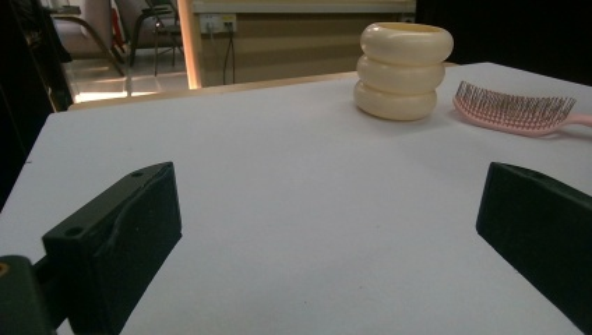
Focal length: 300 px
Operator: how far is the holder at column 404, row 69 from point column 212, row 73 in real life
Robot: 1.382 meters.
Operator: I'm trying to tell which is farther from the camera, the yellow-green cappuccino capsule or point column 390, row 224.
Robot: Not in this picture.
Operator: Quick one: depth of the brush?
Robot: 0.354 meters.
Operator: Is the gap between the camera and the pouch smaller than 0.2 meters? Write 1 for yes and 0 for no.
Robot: Pouch not found.
